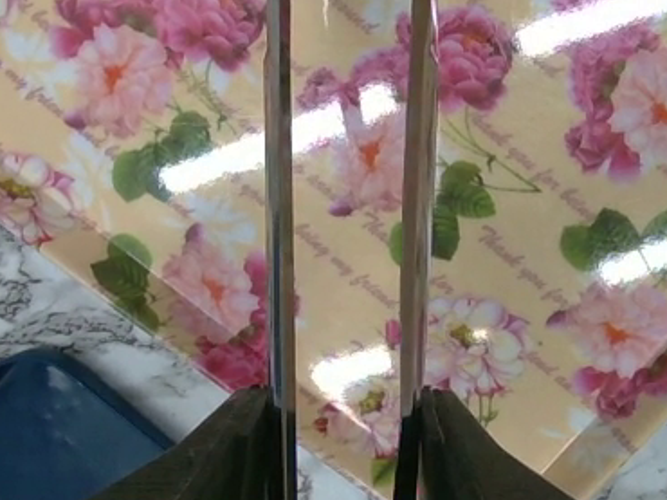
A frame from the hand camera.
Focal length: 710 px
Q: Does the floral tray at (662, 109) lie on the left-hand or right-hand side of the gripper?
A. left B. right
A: B
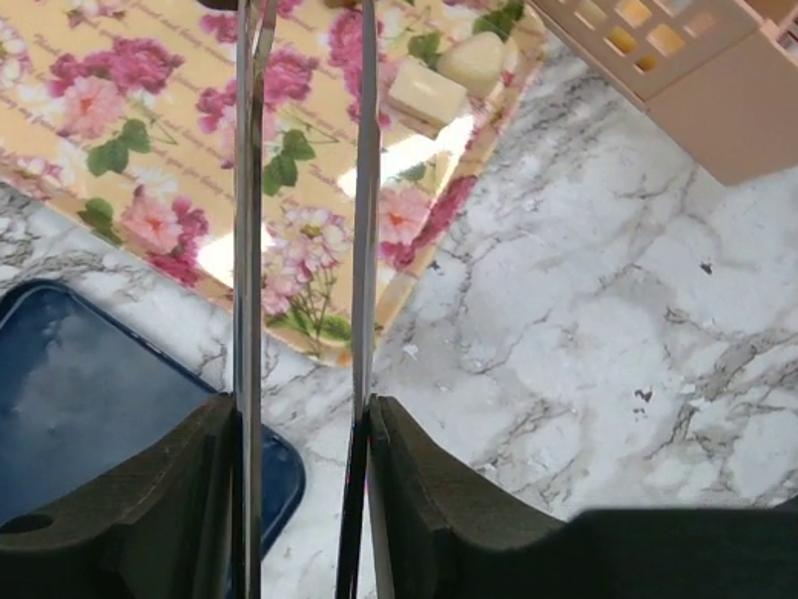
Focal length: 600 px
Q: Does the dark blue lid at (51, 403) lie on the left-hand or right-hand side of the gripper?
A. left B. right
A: A
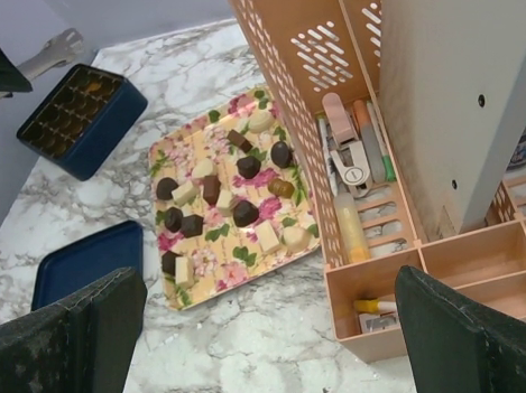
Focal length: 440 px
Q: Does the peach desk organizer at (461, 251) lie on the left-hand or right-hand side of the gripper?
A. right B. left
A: A
